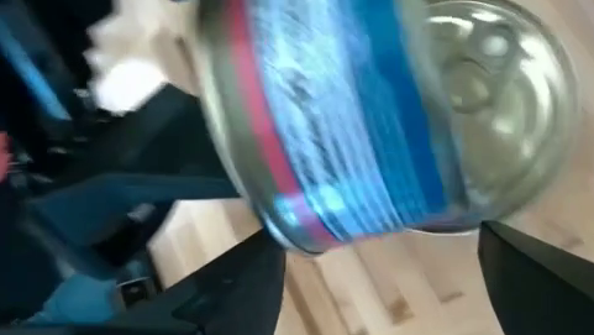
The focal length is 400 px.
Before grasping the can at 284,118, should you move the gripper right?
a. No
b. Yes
a
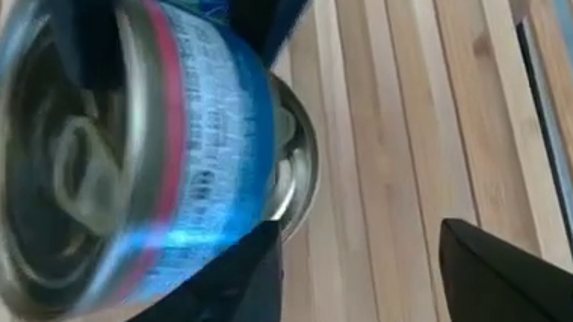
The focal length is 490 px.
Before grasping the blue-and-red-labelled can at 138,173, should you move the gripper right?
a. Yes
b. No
b
